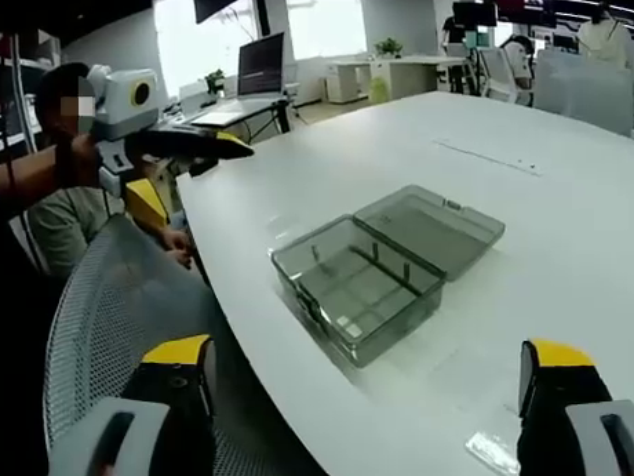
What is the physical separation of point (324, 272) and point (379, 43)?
4654 millimetres

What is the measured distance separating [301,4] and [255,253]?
5191mm

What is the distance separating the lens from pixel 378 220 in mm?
376

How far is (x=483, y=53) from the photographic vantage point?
1782 millimetres

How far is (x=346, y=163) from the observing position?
0.63 meters

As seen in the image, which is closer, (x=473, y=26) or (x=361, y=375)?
(x=361, y=375)

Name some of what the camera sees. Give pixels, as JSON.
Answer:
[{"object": "grey mesh chair", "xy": [121, 318]}]

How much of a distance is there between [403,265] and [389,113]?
803 mm

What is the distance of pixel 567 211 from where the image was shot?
33.9 centimetres

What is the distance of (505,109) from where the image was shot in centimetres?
84.6

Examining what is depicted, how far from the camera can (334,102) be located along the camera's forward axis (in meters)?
4.54

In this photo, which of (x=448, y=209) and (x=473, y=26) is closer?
(x=448, y=209)

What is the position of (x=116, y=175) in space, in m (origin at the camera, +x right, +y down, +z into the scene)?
(-0.171, -0.046, 0.198)

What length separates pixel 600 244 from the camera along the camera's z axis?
0.26 m

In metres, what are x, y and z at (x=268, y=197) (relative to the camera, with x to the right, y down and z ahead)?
(-0.098, -0.078, 0.569)

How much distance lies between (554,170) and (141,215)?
2.241ft

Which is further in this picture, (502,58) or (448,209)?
(502,58)

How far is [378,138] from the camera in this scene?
0.73m
